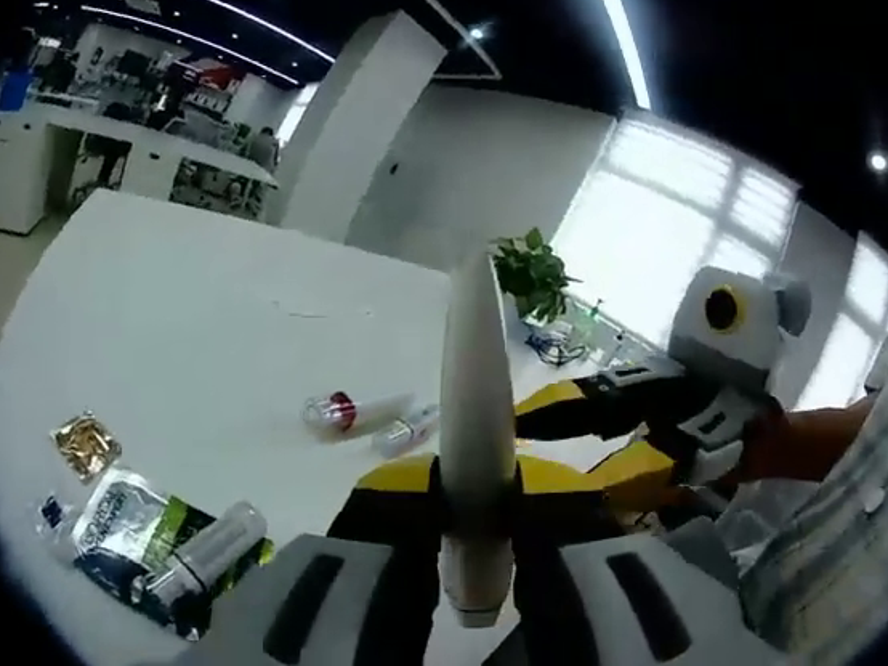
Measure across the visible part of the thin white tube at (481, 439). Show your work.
Real size ≈ 2.2 cm
Endpoints: (439, 439), (515, 439)
Size in pixels = 515 - 439 = 76 px
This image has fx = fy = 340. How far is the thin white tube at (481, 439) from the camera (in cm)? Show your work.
Distance from the camera = focal length · real size / size in pixels = 340 · 2.2 / 76 = 9.8 cm
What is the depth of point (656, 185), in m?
2.395
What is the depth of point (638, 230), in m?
2.454
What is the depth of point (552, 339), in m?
1.215
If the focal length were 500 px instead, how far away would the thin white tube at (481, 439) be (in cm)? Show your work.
Distance from the camera = focal length · real size / size in pixels = 500 · 2.2 / 76 = 14.5 cm
